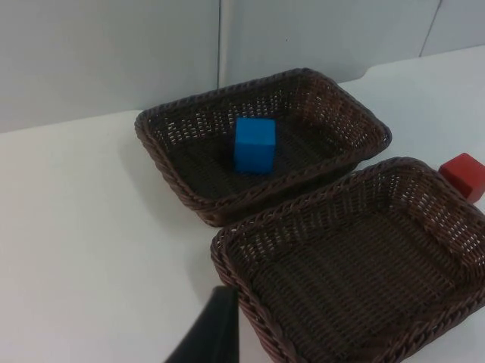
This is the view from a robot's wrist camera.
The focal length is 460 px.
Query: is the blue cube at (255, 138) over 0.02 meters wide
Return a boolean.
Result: True
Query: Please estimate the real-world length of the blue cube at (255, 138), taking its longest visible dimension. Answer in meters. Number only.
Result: 0.068
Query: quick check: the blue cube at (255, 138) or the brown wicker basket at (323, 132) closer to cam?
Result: blue cube
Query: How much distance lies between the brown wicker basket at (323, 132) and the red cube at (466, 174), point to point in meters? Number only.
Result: 0.192
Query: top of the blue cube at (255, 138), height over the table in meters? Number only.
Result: 0.073
